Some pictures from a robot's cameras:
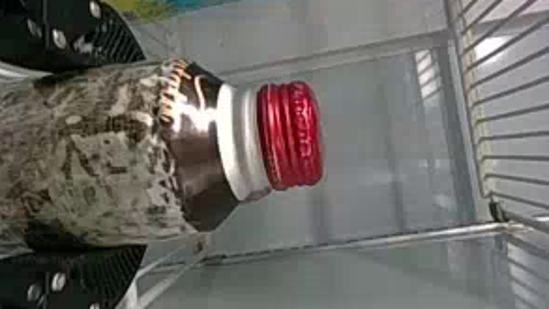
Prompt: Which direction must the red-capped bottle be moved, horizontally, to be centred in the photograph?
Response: right

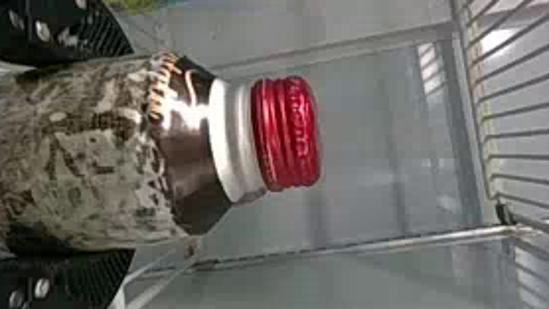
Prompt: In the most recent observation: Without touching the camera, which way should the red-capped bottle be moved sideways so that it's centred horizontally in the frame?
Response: right

